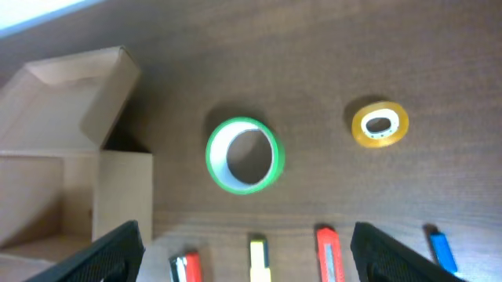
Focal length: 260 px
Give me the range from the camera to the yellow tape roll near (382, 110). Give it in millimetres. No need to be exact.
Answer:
It's roughly 287 mm from the lens.
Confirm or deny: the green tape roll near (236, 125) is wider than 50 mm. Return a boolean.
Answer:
True
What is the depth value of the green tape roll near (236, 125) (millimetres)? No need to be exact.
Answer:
I'd say 315 mm.
